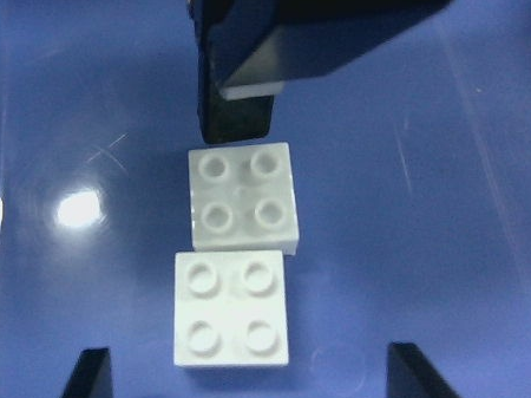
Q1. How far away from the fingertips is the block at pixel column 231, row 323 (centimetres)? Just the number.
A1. 1.6

